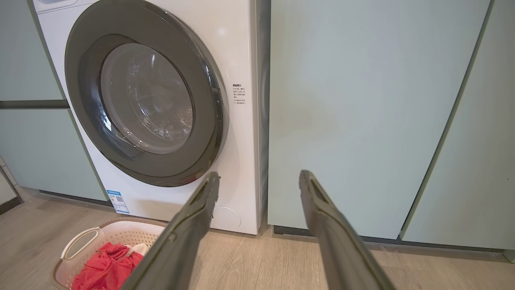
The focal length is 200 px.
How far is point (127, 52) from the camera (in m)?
0.49
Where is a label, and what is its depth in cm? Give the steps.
Location: (238, 90)
Endpoints: (239, 83), (239, 104)
Size in the image = 104 - 83 = 21 px
Real size ≈ 4.8 cm
Depth = focal length × real size / size in the image = 200 × 4.8 / 21 = 45.7 cm
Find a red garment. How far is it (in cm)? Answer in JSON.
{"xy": [108, 269], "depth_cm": 46.0}
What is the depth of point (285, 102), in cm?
46.8
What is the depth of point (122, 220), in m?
0.59
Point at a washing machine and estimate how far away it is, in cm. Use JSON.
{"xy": [161, 61], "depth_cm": 47.8}
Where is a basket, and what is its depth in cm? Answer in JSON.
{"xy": [127, 230], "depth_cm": 59.9}
